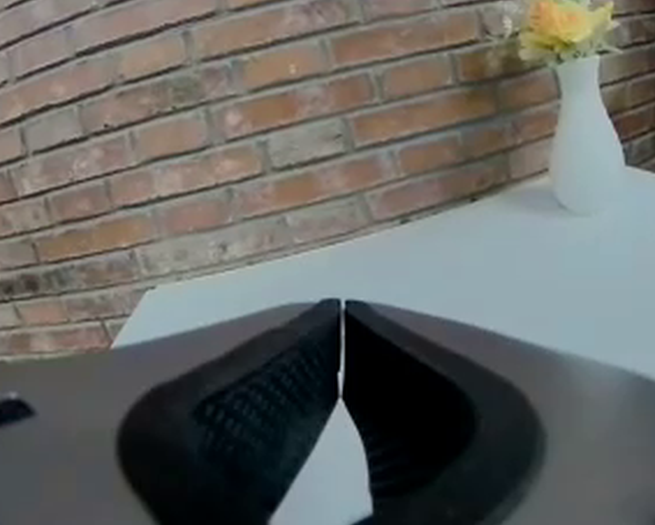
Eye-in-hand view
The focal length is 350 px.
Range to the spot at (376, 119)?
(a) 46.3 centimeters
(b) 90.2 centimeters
(a) 46.3 centimeters

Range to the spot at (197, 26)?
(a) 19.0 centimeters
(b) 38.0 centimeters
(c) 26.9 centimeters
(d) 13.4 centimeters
(b) 38.0 centimeters

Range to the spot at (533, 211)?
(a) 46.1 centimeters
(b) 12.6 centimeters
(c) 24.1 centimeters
(a) 46.1 centimeters

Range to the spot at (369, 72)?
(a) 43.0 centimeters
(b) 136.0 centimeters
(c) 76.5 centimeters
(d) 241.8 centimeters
(a) 43.0 centimeters

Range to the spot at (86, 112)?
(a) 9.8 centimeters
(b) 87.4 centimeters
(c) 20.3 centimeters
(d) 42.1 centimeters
(d) 42.1 centimeters

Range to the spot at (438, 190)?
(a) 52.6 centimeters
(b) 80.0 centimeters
(a) 52.6 centimeters

